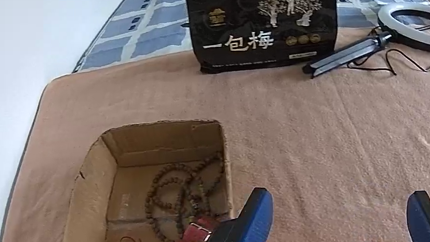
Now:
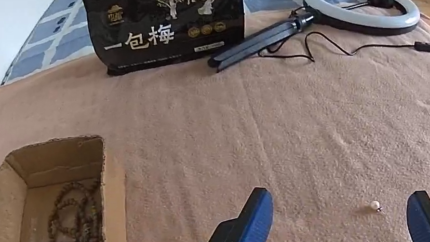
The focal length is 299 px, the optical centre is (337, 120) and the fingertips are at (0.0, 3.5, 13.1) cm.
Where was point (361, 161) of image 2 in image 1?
out of view
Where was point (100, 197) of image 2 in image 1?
[211, 176]
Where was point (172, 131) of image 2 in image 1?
[276, 125]
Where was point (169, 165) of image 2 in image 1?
[275, 153]
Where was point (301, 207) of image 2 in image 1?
[395, 193]
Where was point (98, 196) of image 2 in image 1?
[206, 176]
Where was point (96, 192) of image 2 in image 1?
[202, 173]
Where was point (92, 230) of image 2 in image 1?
[202, 206]
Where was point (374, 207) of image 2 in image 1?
out of view
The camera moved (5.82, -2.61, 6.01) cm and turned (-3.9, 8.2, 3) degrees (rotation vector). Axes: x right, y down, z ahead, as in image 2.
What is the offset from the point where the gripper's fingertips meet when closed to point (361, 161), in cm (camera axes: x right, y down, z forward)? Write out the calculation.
Same point in image 1: out of view, so can't triangulate
Depth by eye ≈ 32.9 cm
Right of the camera = (x - centre x) × depth / focal length = (361 - 337) × 32.9 / 299 = 2.6 cm
Down from the camera = (y - centre y) × depth / focal length = (161 - 120) × 32.9 / 299 = 4.5 cm
Offset = (right, down, depth) - fingertips = (2.6, 4.5, 32.9) - (0.0, 3.5, 13.1) = (2.6, 1.0, 19.8) cm
Between the fingers? no
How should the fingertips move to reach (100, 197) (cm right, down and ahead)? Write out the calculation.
Same point in image 1: (211, 176)
Lens distortion: too large to triangulate
Depth by eye ≈ 22.0 cm
Right of the camera ≈ -23.7 cm
Down from the camera ≈ 7.8 cm
Offset = (right, down, depth) - fingertips = (-23.7, 7.8, 22.0) - (0.0, 3.5, 13.1) = (-23.7, 4.3, 8.9) cm
Between the fingers? no
